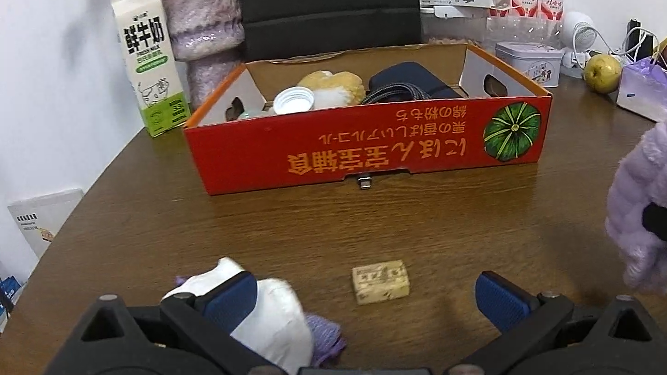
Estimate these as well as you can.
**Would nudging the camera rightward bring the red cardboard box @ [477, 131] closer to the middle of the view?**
yes

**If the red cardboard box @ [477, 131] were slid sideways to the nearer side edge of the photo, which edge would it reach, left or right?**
right

